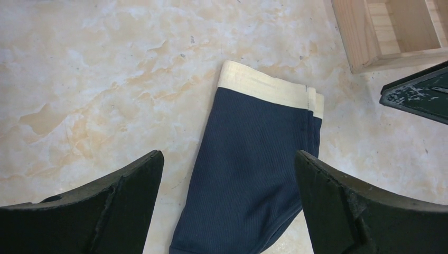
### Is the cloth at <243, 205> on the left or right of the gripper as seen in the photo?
Right

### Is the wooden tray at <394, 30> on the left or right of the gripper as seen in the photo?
Right

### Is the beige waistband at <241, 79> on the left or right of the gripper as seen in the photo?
Right

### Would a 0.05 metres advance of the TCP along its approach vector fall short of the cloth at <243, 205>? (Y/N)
N

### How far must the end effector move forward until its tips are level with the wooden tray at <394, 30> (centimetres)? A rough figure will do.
28 centimetres

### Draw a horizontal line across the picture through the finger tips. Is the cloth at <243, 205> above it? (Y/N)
N

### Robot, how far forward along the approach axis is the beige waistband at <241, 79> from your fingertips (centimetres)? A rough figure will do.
14 centimetres

